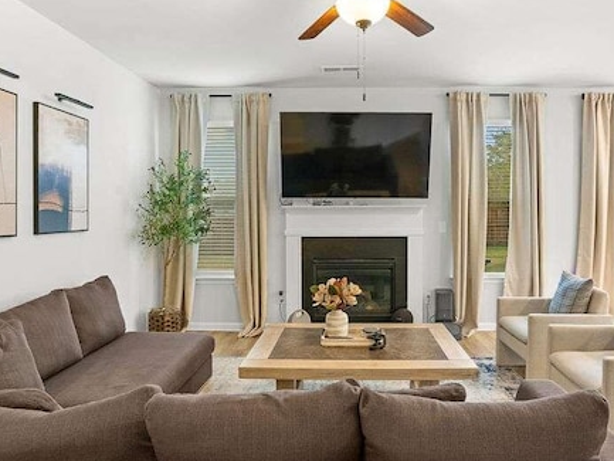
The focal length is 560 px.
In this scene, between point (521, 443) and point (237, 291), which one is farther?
point (237, 291)

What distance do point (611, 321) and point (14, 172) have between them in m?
4.28

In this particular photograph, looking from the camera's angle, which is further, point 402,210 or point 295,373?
point 402,210

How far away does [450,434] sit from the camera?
1469mm

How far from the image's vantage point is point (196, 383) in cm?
402

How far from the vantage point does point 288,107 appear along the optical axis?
6.21 metres

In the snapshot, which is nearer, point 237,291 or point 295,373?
point 295,373

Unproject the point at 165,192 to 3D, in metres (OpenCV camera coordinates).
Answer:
(-1.45, -0.40, 5.89)

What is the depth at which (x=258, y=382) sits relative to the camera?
14.6 feet

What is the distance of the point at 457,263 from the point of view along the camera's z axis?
5.96 m

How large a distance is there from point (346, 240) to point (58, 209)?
293cm

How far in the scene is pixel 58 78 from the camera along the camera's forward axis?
420 centimetres

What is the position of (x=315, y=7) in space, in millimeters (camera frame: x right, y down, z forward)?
(59, -1498, 3697)

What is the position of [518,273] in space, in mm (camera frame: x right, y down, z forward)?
(2337, 472, 6007)

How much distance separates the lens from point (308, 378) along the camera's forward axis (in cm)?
326

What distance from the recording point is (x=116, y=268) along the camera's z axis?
211 inches

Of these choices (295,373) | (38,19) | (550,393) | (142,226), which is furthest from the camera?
(142,226)

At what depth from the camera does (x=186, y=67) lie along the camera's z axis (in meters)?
5.33

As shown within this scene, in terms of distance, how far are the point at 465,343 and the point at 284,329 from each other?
226 centimetres

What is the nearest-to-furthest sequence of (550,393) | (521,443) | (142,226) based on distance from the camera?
1. (521,443)
2. (550,393)
3. (142,226)

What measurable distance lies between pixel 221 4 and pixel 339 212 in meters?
2.85

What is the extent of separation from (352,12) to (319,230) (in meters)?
3.52

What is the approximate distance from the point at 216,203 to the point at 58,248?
230 centimetres
